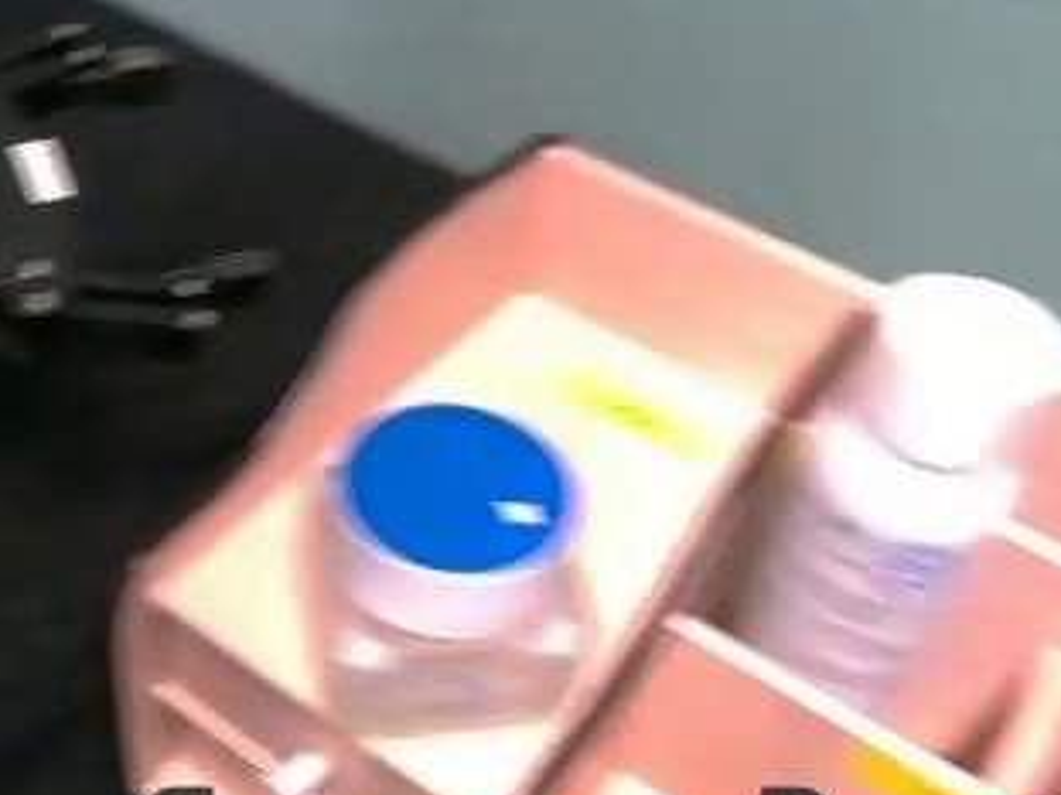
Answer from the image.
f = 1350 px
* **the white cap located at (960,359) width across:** 3.6cm
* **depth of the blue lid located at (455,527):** 28.0cm
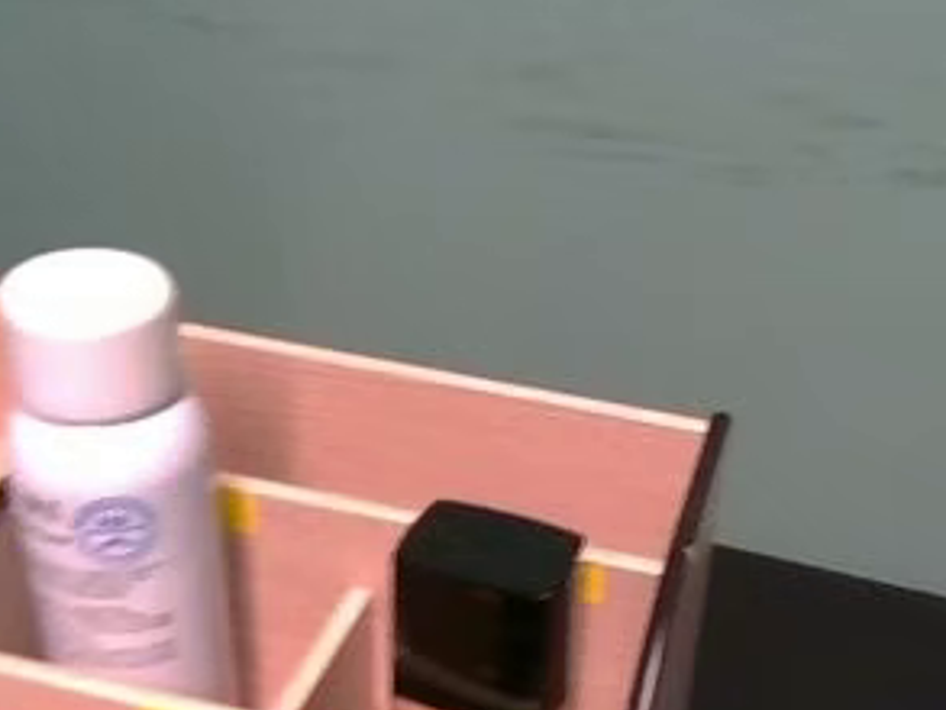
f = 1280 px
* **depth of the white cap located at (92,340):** 25.8cm
